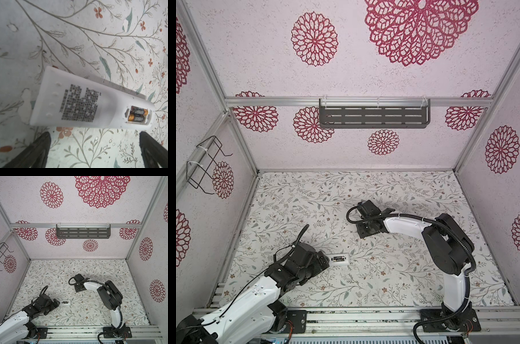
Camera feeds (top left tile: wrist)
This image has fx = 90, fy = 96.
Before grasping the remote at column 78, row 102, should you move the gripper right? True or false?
False

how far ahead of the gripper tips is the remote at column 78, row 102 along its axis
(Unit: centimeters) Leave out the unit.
1.3

